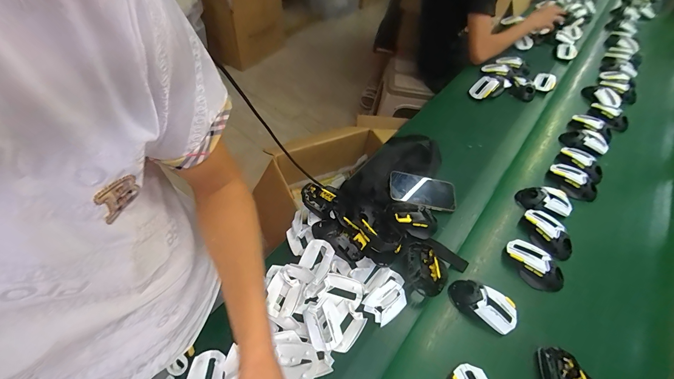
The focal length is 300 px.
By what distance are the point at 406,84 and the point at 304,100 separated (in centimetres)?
78.1

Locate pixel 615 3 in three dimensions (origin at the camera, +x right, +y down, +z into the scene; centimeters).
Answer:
(125.0, -83.6, 134.7)

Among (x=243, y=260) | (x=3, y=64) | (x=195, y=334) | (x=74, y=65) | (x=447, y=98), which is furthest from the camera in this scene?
(x=447, y=98)

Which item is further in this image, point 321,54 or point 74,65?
point 321,54

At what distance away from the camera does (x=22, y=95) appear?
0.553 feet

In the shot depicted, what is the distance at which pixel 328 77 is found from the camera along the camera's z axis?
207.6 cm

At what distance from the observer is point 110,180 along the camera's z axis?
226 millimetres

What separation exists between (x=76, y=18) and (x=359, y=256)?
1.706ft

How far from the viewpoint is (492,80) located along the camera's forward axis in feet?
2.984

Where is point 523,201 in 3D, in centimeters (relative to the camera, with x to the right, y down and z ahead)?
(44.6, 2.8, 71.9)

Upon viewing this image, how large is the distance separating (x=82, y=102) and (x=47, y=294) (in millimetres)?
157

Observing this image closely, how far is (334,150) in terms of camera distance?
1.104m

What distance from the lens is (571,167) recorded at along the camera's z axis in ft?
2.502

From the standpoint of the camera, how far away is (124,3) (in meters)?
0.183

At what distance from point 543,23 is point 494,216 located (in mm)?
789

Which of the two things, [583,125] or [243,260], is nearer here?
[243,260]

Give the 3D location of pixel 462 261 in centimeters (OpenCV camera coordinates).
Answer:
(25.9, 14.9, 61.7)

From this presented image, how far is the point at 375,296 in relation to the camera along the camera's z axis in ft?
1.786

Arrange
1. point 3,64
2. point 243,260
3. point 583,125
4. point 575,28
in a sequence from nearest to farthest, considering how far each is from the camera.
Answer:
point 3,64 < point 243,260 < point 583,125 < point 575,28

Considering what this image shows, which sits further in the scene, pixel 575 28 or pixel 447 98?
pixel 575 28

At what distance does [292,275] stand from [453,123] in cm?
68.7

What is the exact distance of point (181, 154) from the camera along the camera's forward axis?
0.301 metres

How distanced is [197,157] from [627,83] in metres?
1.325
